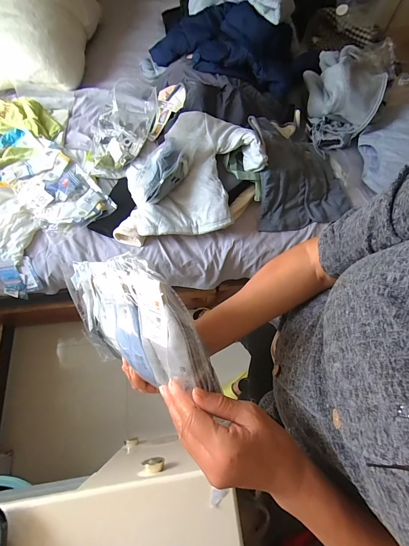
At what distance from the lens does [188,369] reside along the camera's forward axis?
0.257 m

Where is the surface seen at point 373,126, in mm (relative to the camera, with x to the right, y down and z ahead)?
(644, -559, 1008)

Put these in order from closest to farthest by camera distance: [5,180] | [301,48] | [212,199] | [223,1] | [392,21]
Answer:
[212,199]
[5,180]
[223,1]
[301,48]
[392,21]

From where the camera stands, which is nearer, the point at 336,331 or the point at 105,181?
the point at 336,331

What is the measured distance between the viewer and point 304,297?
1.219ft

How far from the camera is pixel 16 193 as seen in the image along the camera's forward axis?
2.965 feet

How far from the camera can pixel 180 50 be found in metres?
1.093

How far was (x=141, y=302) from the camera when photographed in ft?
0.900

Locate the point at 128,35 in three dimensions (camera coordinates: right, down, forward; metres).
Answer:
(-0.372, -1.163, 1.293)

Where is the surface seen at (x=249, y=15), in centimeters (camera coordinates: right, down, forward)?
(16.6, -95.2, 97.6)

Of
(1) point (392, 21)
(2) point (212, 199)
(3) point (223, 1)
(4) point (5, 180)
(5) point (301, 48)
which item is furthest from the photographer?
(1) point (392, 21)

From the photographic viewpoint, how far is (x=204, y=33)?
1061 mm

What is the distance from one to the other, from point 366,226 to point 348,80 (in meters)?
0.938

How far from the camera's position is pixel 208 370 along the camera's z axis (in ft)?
0.861

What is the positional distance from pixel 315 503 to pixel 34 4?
1.576 m

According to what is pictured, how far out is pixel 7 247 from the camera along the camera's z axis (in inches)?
32.46

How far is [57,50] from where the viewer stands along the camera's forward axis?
1043 millimetres

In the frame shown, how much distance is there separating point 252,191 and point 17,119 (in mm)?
939

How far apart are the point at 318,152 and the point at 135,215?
2.449ft

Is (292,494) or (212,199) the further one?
(212,199)

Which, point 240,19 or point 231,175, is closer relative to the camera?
point 231,175

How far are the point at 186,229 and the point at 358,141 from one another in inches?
30.54

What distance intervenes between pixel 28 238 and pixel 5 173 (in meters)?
0.300
